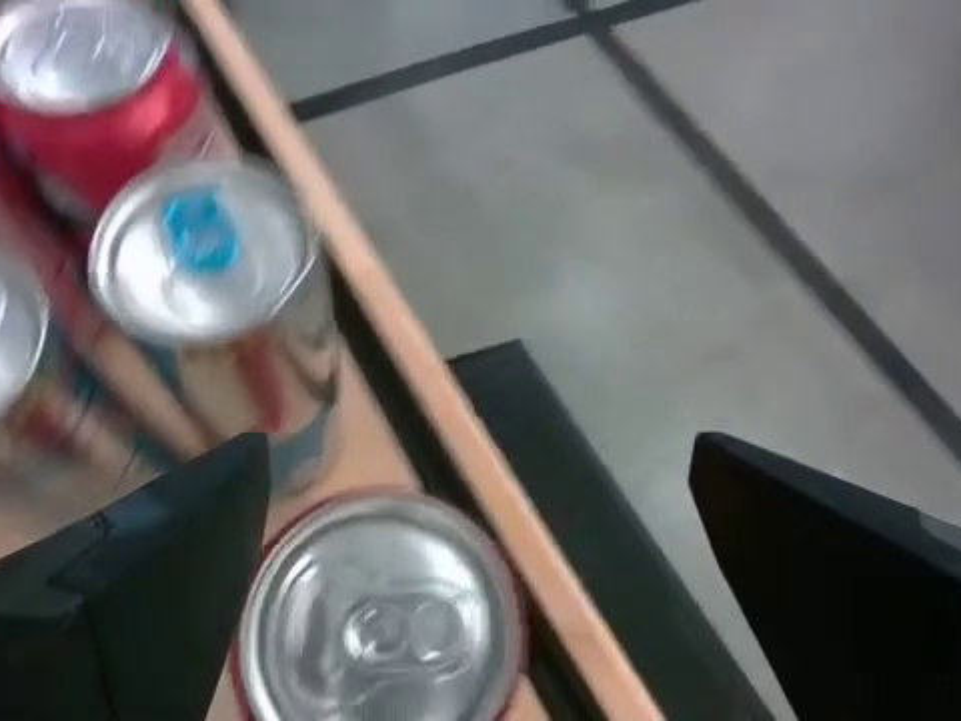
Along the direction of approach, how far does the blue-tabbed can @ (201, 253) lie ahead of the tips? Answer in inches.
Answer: 2.1 inches
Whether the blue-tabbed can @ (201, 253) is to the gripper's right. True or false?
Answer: false
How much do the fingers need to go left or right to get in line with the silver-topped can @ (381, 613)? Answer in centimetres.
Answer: left: 2.1 centimetres
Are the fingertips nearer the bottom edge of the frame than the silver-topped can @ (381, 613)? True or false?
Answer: false
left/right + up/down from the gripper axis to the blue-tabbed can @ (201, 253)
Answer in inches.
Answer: left: 2.6 inches, up: 1.0 inches
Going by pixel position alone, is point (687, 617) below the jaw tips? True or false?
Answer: true
